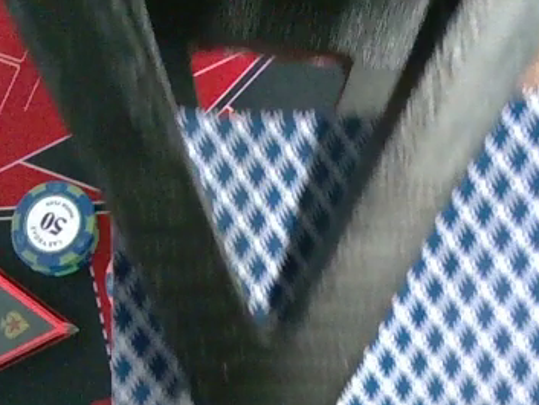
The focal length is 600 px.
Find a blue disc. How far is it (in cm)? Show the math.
Pixel: (55, 222)
Edges: (54, 182), (54, 275)
Span in the image = 275 - 182 = 93 px
Physical span ≈ 4.3 cm
Depth = focal length · physical span / span in the image = 600 · 4.3 / 93 = 27.7 cm
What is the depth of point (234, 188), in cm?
7.2
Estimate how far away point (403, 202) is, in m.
0.065
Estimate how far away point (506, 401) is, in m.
0.069
